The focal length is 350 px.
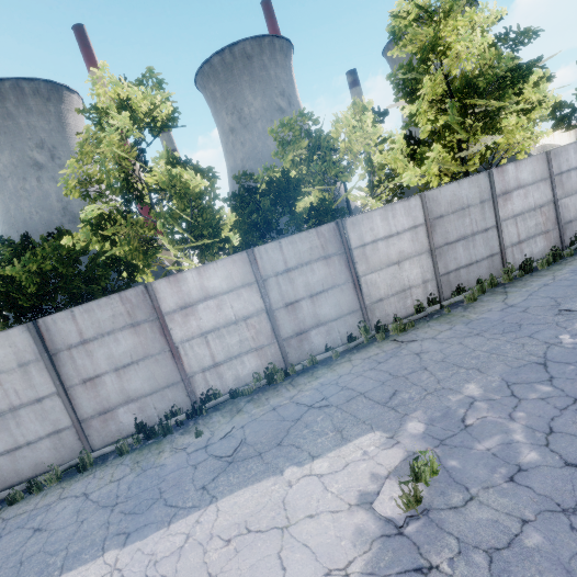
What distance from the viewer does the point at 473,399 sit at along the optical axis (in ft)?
21.1

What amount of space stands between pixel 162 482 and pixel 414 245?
9656 mm

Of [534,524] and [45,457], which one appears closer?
[534,524]

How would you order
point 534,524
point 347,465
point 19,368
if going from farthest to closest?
point 19,368
point 347,465
point 534,524

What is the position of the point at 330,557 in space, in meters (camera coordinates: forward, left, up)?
(4.17, -0.51, -3.30)

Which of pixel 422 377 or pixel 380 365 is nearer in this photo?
pixel 422 377

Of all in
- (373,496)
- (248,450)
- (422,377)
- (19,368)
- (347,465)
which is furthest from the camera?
(19,368)

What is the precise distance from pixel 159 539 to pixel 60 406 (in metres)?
5.11

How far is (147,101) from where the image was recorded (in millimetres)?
11120

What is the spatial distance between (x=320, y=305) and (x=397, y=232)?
339cm

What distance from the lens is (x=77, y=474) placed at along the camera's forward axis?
26.3 ft

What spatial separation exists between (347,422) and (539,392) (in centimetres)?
334

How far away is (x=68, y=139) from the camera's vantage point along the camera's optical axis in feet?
224

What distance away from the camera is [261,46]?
251 feet

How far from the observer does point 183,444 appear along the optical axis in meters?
7.82

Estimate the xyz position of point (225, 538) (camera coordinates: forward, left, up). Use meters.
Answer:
(4.92, 0.92, -3.64)

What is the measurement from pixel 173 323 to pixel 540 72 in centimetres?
2220

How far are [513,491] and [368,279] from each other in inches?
287

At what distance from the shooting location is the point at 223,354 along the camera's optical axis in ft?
32.5

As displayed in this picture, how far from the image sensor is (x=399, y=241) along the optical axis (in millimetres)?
11353

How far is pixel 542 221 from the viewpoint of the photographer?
44.2 ft

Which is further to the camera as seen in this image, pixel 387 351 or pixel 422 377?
pixel 387 351

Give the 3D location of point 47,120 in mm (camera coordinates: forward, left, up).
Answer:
(65552, 45274, 31445)
